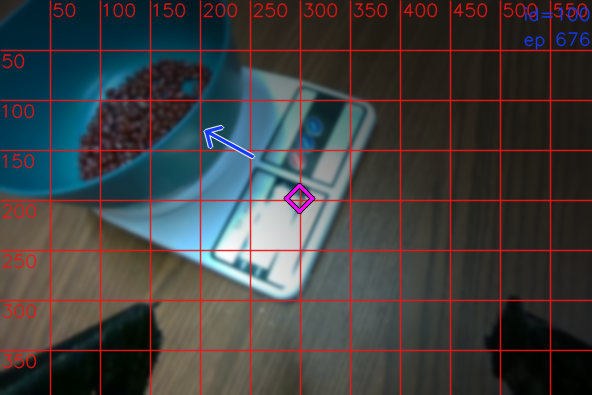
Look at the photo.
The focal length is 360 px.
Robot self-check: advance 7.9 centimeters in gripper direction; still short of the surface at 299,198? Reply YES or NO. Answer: YES
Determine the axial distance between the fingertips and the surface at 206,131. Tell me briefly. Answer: Approx. 11.5 centimeters.
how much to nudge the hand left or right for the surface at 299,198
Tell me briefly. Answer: Just about 2.2 centimeters to the left.
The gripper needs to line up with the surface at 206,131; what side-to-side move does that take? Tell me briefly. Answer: Maybe 6.7 centimeters to the left.
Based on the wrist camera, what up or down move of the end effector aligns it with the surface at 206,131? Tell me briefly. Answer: It's 2.1 centimeters up.
